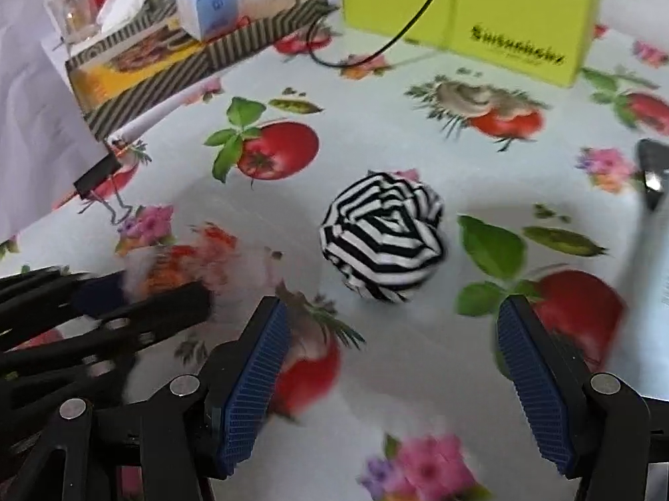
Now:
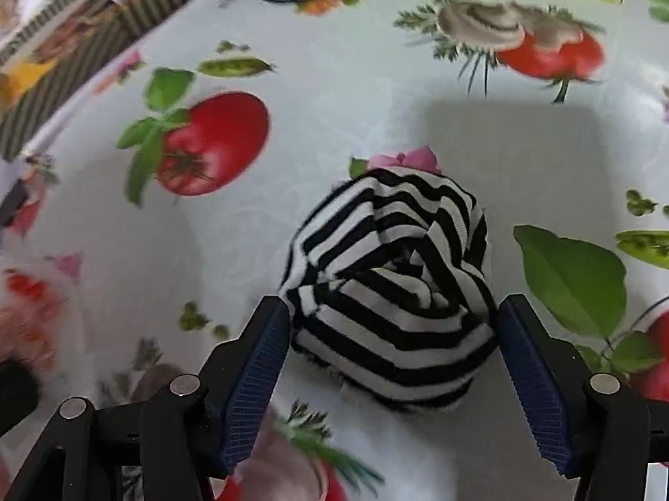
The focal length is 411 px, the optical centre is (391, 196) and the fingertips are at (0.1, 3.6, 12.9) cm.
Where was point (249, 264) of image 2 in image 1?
[300, 221]
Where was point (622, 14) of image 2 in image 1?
[568, 97]
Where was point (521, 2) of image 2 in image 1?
[495, 85]
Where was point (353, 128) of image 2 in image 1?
[370, 154]
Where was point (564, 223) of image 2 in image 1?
[490, 217]
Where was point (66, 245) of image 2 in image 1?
[158, 201]
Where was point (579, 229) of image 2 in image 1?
[499, 222]
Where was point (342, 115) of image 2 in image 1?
[364, 146]
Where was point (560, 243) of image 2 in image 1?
[485, 227]
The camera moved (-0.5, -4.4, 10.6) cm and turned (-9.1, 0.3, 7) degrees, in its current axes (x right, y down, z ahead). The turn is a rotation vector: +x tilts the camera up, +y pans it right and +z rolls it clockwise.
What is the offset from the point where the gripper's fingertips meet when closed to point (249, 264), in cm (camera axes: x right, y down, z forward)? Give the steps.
Match in image 1: (300, 221)
Lens distortion: small
Without the rotation = (300, 221) rotated by (9.1, -0.3, -7) degrees = (297, 167)
Parallax in y = 167 - 264 = -97 px
Pixels from centre = 167 - 196 = -29 px
Depth = (focal length * move down - pixels from centre * move ahead) / parallax = (411 * (-4.4) - (-29) * 10.6) / (-97) = (-1808.4 - (-307.4)) / (-97) = -1501 / (-97) = 15.5 cm
Right of the camera: about -5.6 cm
Down from the camera: about 2.7 cm
From the fingertips = (right, down, depth) - fingertips = (-5.6, 2.7, 15.5) - (0.1, 3.6, 12.9) = (-5.7, -0.9, 2.6) cm
If I closed now, would that point be between the fingertips? no
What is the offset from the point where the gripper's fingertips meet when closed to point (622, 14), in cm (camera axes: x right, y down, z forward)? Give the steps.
Match in image 1: (568, 97)
Lens distortion: too large to triangulate
Depth: about 21.3 cm
Right of the camera: about 14.8 cm
Down from the camera: about -11.6 cm
From the fingertips = (right, down, depth) - fingertips = (14.8, -11.6, 21.3) - (0.1, 3.6, 12.9) = (14.7, -15.2, 8.4) cm
If I closed now, would that point be between the fingertips? no
